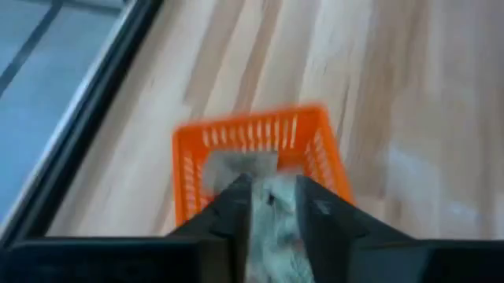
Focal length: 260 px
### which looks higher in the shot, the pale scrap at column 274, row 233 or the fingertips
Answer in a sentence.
In the shot, the fingertips appear higher than the pale scrap at column 274, row 233.

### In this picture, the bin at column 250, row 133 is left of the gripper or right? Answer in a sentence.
The bin at column 250, row 133 lies to the gripper's left.

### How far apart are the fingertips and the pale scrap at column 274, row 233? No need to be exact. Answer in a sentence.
The gap between the jaw tips and the pale scrap at column 274, row 233 is about 8 cm.

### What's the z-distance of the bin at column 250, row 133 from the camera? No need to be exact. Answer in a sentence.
The distance from the camera to the bin at column 250, row 133 is 20 cm.

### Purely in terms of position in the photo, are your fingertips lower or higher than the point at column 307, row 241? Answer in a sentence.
The fingertips are higher in the photo.

